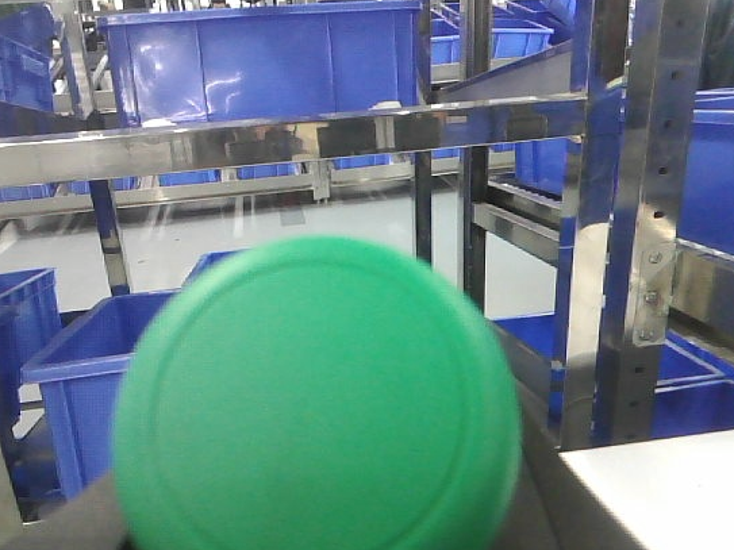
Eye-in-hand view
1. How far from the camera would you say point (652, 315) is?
About 783 millimetres.
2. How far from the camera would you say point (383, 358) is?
About 72 millimetres.
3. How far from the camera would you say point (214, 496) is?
About 69 millimetres.
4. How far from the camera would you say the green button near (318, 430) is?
About 70 millimetres.
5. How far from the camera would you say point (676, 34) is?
About 664 millimetres.
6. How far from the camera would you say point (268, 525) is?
About 68 millimetres.
